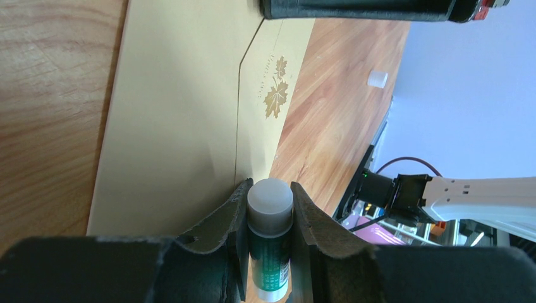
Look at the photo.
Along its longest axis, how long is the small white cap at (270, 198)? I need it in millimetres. 23 millimetres
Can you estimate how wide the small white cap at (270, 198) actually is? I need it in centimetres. 1.6 centimetres
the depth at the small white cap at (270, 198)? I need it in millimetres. 103 millimetres
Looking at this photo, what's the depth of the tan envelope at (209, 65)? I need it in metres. 0.098 metres
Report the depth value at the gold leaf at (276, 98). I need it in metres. 0.150 metres
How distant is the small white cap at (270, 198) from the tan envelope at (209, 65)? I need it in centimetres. 5.4 centimetres
